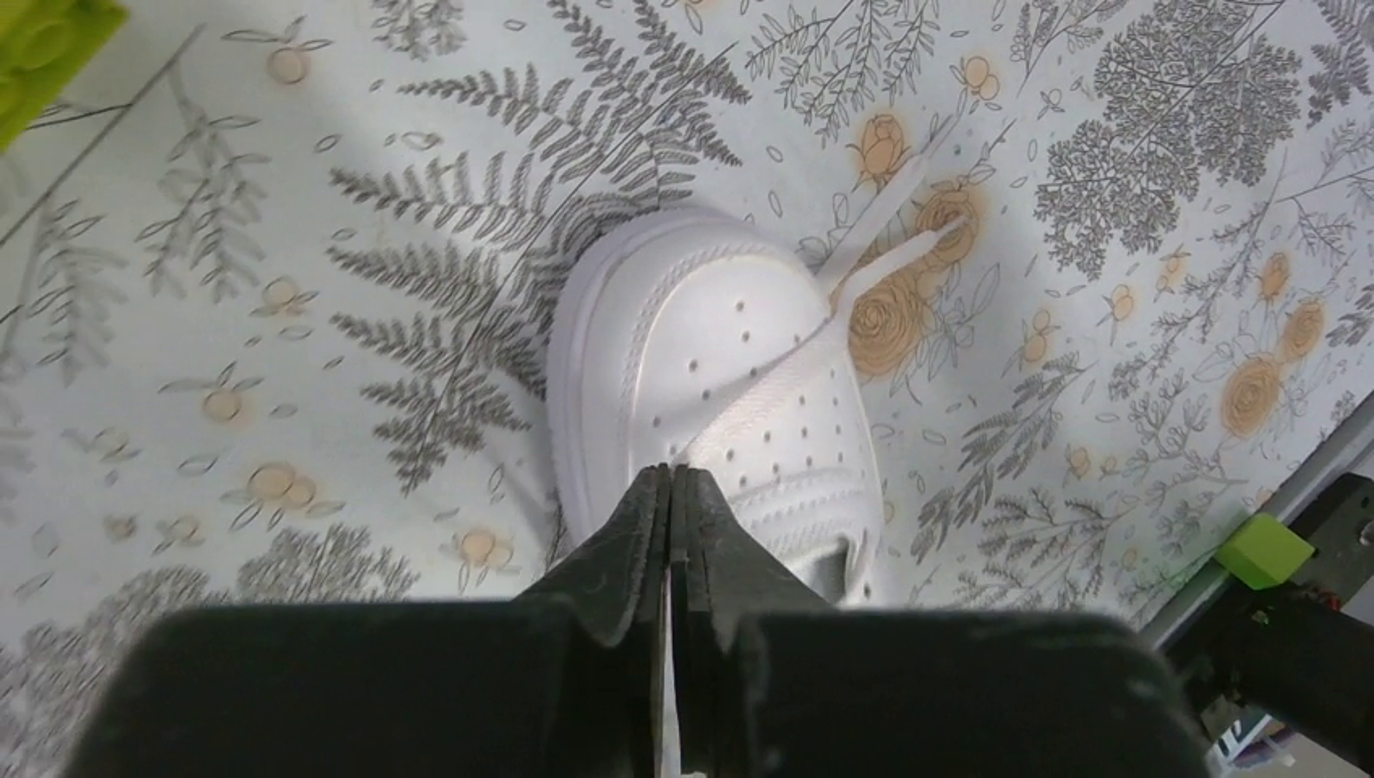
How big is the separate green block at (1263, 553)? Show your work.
Real size ≈ 3.3 cm
Edge pixels: (1240, 579), (1287, 528)
Apparent size = √((1287 - 1240)² + (579 - 528)²) = 69 px
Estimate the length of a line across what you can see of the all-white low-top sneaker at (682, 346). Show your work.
Real size ≈ 8.2 cm
Edge pixels: (555, 323), (856, 379)
Apparent size = √((856 - 555)² + (379 - 323)²) = 306 px
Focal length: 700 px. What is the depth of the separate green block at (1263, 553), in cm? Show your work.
Distance = focal length · real size / apparent size = 700 · 3.3 / 69 = 33.5 cm
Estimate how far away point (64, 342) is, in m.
0.168
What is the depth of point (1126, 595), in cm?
33.4
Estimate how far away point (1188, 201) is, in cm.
28.5
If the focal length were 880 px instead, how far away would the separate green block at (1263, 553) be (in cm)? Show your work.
Distance = focal length · real size / apparent size = 880 · 3.3 / 69 = 42.1 cm
